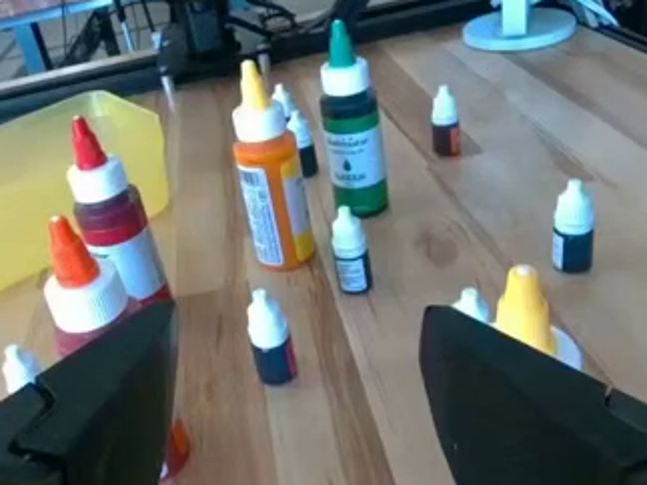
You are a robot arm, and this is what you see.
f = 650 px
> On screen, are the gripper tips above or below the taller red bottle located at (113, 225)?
below
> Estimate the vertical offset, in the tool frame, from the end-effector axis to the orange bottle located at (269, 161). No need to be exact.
down by 3 cm
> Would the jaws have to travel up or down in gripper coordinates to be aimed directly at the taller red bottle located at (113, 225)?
down
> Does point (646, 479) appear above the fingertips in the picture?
no
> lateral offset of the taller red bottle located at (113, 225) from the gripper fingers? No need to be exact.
left by 8 cm
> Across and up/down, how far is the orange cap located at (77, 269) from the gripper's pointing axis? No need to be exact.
left by 7 cm; down by 4 cm
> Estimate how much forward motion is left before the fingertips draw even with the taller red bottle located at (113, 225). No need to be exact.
~19 cm
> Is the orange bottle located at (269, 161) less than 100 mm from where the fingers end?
no
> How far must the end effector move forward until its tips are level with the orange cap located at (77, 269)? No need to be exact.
~12 cm
